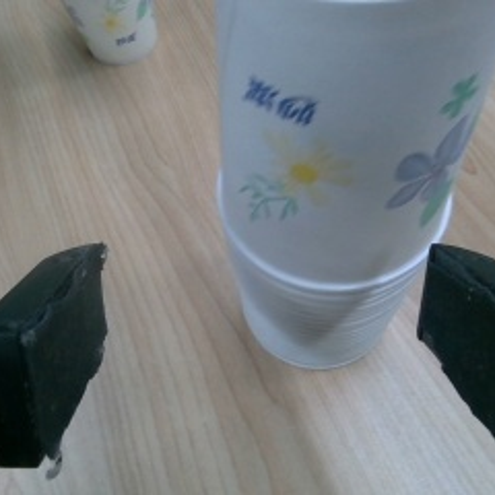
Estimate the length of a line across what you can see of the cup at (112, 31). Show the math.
True size ≈ 5.2 cm
Endpoints: (81, 31), (155, 31)
Size in pixels = 155 − 81 = 74 px
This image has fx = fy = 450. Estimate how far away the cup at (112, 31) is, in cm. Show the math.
Depth = focal length × true size ÷ size in pixels = 450 × 5.2 ÷ 74 = 31.6 cm
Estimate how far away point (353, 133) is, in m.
0.09
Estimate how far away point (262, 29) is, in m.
0.08
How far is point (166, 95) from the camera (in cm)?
31.1
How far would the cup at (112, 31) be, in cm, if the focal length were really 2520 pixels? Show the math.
Depth = focal length × true size ÷ size in pixels = 2520 × 5.2 ÷ 74 = 177.1 cm
